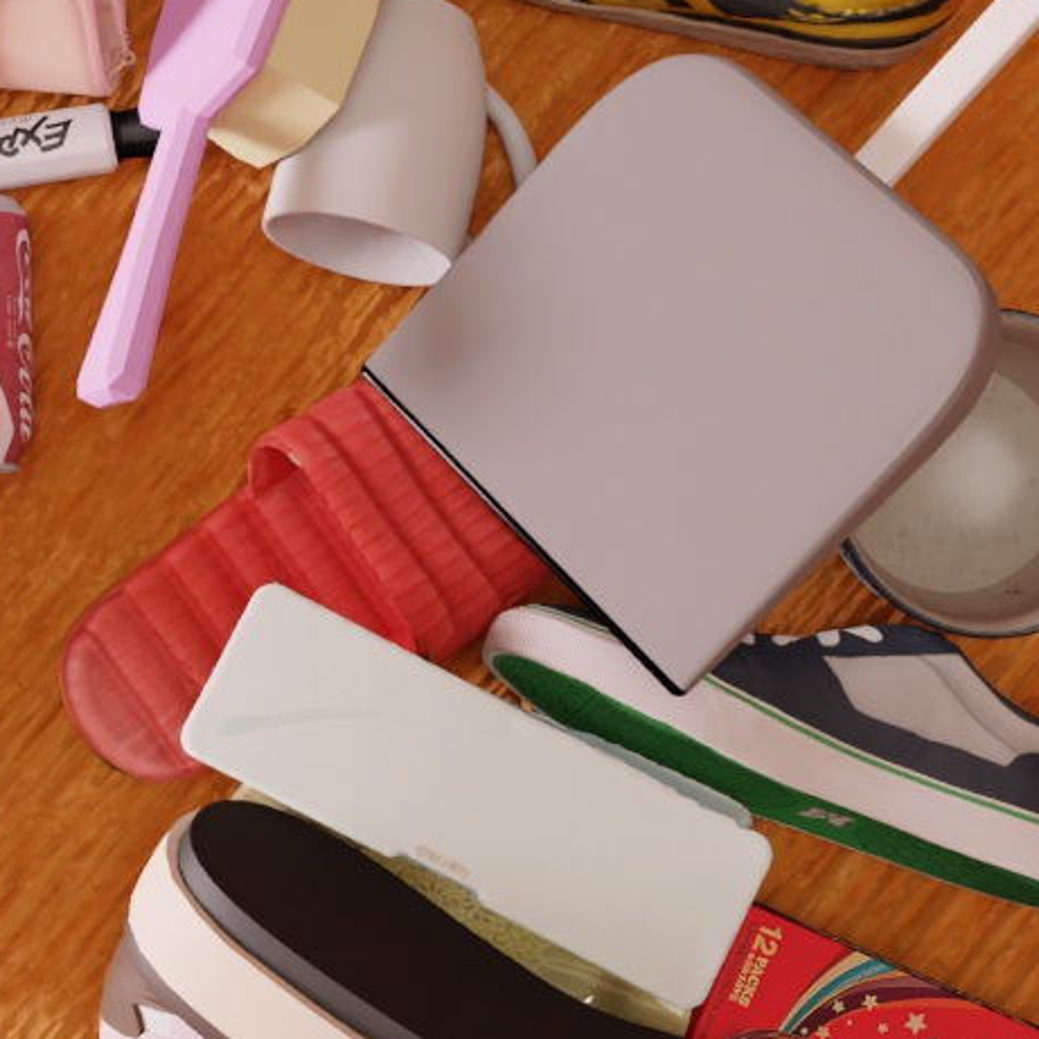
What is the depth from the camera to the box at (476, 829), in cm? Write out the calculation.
Opposite edges: (216, 659), (740, 930)
True size across the view ≈ 20.0 cm
Size in the image = √((740 - 216)² + (930 - 659)²) = 590 px
Focal length ≈ 2070 px
Depth = focal length × true size / size in the image = 2070 × 20.0 / 590 = 70.2 cm
